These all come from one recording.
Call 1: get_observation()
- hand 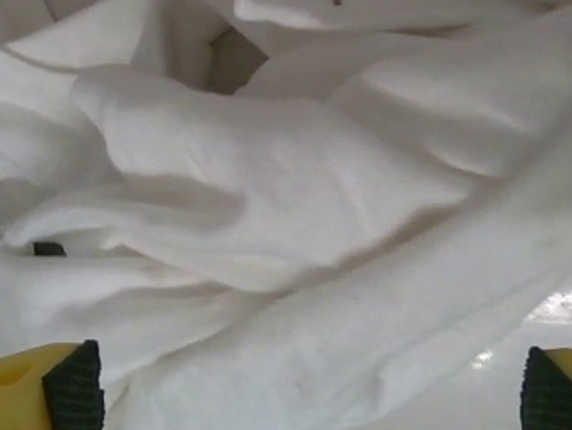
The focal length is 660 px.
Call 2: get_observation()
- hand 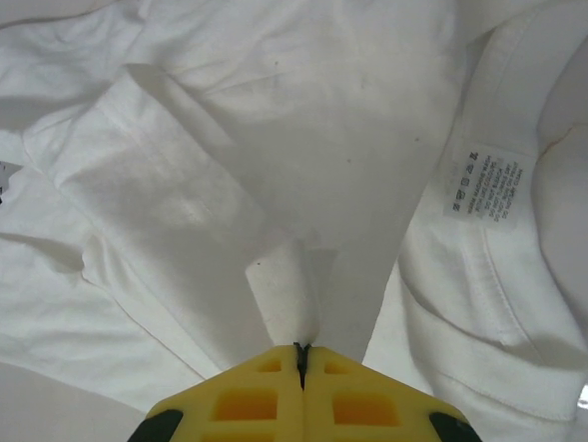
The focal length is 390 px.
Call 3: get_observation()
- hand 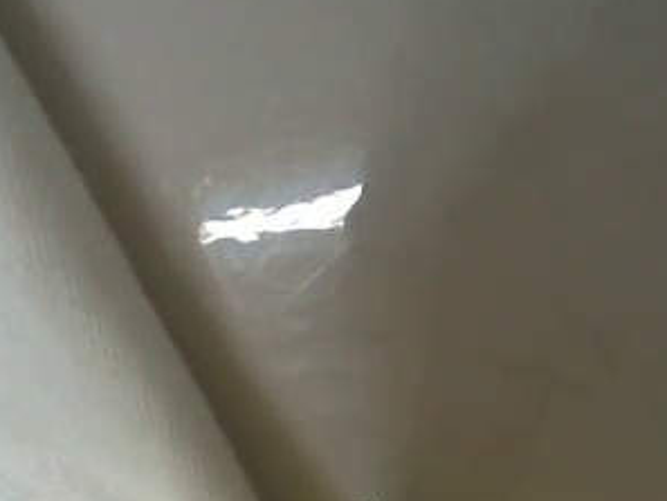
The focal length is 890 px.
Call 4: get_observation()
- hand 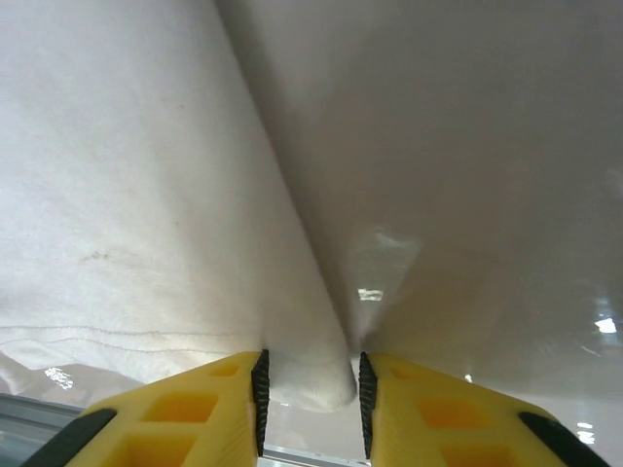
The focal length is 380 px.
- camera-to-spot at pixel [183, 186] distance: 75 mm
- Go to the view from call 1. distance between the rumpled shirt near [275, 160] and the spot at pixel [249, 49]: 99 mm
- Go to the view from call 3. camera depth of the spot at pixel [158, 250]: 79 mm
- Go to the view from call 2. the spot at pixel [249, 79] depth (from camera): 195 mm
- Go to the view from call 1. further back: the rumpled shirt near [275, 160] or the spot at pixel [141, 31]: the spot at pixel [141, 31]
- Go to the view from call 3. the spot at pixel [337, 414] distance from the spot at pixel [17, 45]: 42 mm
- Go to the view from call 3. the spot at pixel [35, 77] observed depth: 73 mm
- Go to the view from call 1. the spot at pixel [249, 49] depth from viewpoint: 230 mm
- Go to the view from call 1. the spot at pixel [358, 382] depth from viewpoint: 167 mm
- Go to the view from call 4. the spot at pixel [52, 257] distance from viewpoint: 104 mm
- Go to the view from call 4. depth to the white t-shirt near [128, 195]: 81 mm
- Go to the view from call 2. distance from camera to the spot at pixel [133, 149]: 196 mm
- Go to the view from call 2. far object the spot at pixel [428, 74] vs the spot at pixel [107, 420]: the spot at pixel [107, 420]
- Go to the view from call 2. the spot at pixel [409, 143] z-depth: 166 mm
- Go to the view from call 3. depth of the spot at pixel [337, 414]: 83 mm
